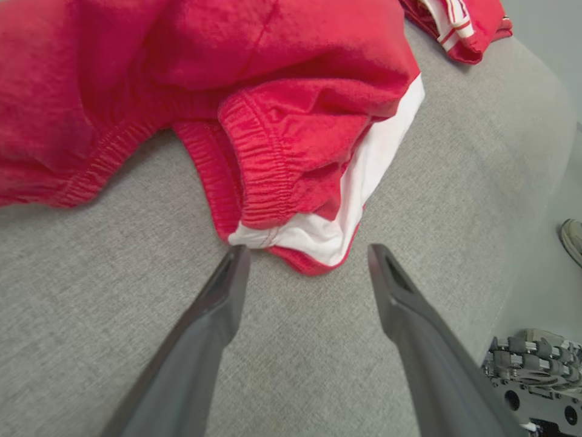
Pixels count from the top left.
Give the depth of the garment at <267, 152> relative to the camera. 12.1 cm
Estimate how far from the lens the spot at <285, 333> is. 14.3 cm
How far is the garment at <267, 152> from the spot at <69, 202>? 9.3 cm
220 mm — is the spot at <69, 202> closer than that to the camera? Yes
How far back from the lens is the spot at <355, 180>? 17.2 cm
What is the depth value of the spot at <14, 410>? 10.7 cm
